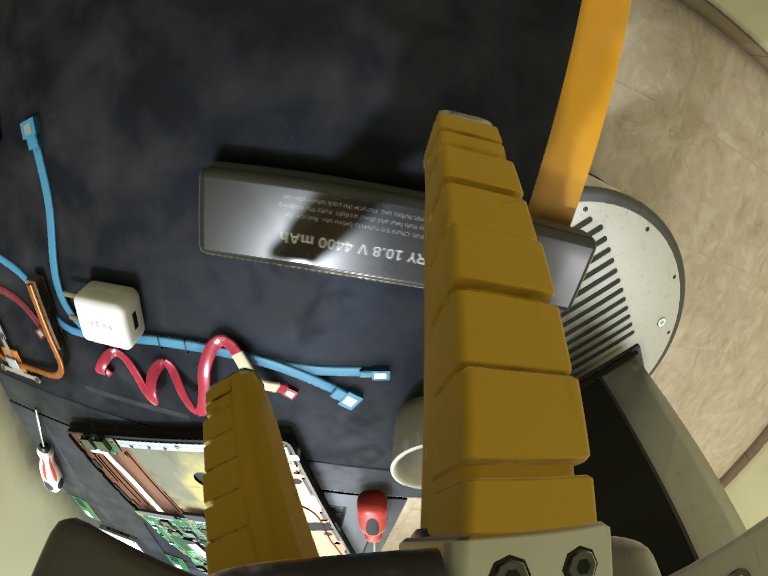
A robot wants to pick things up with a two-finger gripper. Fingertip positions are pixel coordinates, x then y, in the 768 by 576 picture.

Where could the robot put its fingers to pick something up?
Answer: [[138, 368], [177, 382]]

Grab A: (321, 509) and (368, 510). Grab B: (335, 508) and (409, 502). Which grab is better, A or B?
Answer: B

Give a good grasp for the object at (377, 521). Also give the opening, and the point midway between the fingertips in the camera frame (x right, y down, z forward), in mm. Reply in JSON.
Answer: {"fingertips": [[347, 504], [396, 504]], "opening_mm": 45, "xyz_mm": [-11, 200, 318]}

